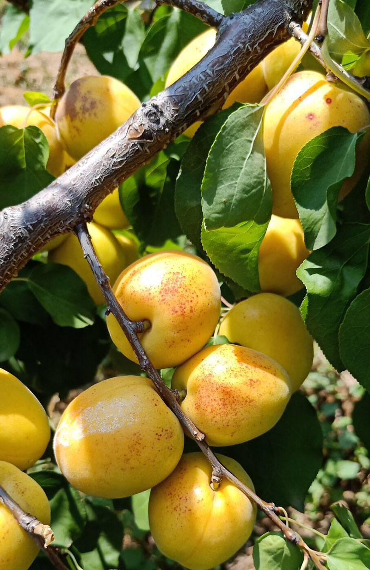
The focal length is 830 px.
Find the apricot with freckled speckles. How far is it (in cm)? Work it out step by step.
Pixel: (117, 439)
Edges: (59, 466), (173, 414)
Size in the image = sqrt((173 - 59)^2 + (466 - 414)^2) = 125 px
True size ≈ 4.9 cm
Distance = focal length * true size / size in the image = 830 * 4.9 / 125 = 32.5 cm
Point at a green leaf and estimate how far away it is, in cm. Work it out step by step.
Pixel: (237, 197)
Edges: (235, 281), (242, 106)
Size in the image = sqrt((242 - 235)^2 + (281 - 106)^2) = 175 px
True size ≈ 7.3 cm
Distance = focal length * true size / size in the image = 830 * 7.3 / 175 = 34.6 cm
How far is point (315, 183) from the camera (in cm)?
34.3
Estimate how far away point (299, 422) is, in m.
0.418
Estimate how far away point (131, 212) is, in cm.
42.7
